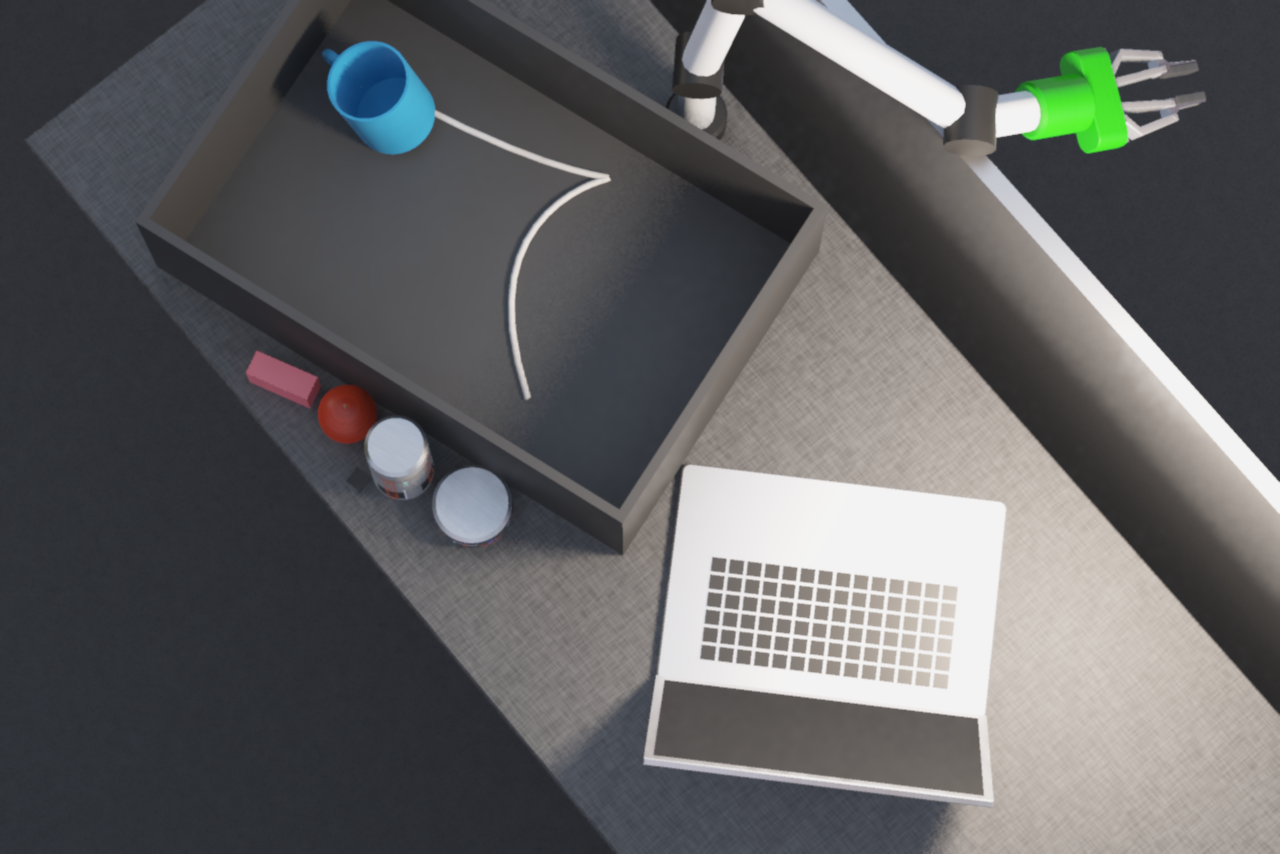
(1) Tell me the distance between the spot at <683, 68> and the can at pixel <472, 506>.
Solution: Roughly 0.51 metres.
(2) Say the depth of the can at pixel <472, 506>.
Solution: Roughly 3.65 metres from the viewpoint.
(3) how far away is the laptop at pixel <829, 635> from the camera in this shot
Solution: The laptop at pixel <829, 635> sits about 3.64 metres away.
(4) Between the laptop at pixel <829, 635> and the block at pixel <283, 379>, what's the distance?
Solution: The distance is about 0.64 metres.
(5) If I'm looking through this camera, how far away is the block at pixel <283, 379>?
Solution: Roughly 3.67 metres.
